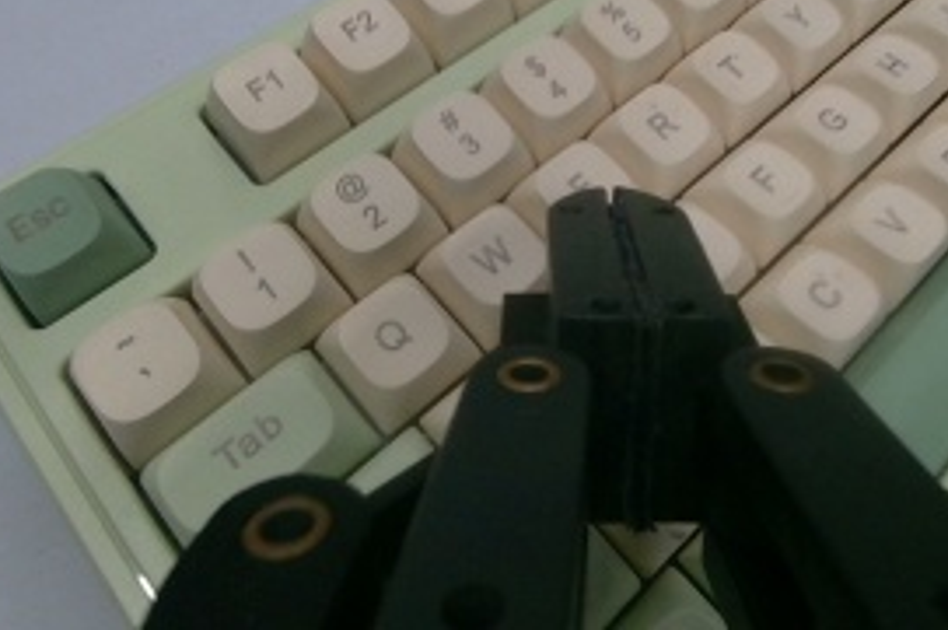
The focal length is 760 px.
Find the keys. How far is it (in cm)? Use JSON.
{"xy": [662, 120], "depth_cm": 12.9}
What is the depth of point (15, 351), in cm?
10.9
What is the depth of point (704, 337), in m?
0.07
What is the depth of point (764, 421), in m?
0.06
